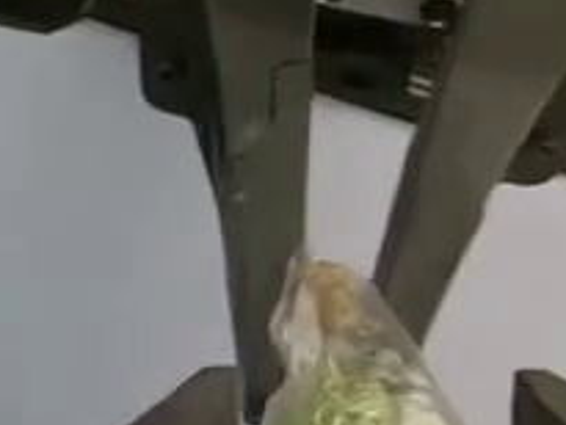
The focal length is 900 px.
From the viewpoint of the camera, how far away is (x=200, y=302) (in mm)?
349

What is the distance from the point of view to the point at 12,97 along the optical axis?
14.76 inches

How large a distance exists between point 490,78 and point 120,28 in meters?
0.335

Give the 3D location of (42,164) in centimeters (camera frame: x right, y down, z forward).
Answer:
(-9.5, -1.9, 35.9)

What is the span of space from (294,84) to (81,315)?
206 millimetres

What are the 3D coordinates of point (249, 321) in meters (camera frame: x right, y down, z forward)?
(-0.005, 0.015, 0.124)

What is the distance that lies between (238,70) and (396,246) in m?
0.035

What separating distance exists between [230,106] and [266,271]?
25mm

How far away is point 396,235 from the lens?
0.131 meters

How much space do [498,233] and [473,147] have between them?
36.4 centimetres

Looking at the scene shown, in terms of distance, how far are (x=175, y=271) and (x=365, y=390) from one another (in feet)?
0.809

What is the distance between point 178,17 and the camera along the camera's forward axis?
0.496ft

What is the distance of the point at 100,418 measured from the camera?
0.293 metres

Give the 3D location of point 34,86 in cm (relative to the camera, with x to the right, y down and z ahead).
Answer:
(-10.6, -5.3, 38.7)

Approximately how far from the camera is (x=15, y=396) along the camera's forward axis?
28.4cm

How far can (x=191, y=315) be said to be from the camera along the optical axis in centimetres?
34.2

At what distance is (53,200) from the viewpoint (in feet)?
1.143

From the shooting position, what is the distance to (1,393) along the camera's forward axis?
28.2 cm
